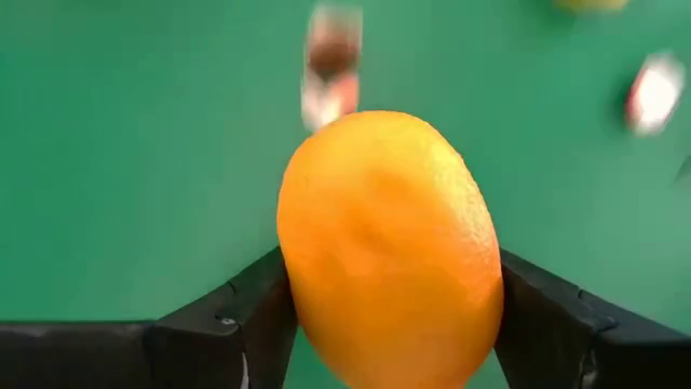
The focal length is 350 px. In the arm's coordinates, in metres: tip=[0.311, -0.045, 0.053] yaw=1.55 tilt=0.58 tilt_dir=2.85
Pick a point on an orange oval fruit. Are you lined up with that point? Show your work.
Orange oval fruit: pixel (389, 249)
Spot straight below the gripper: (381, 258)
Offset right in the image ≈ -0.007 m (as if seen from straight overhead; perspective puts the point's pixel right of the landing spot)
Offset up in the image ≈ 0.001 m
Image right, in the arm's axes = (cos(yaw), sin(yaw)) = (cos(1.55), sin(1.55)) = (0.021, 1.000)
Image up, in the arm's axes = (-sin(yaw), cos(yaw)) = (-1.000, 0.021)
Move = offset right × image right + offset up × image up = -0.007 × (0.021, 1.000) + 0.001 × (-1.000, 0.021) = (-0.001, -0.007) m
New position = tip + move = (0.311, -0.045) + (-0.001, -0.007) = (0.310, -0.052) m
Length of the move = √((-0.001)² + (-0.007)²) = 0.007 m
Lined up (within 0.02 m)? 0.007 < 0.02, so yes
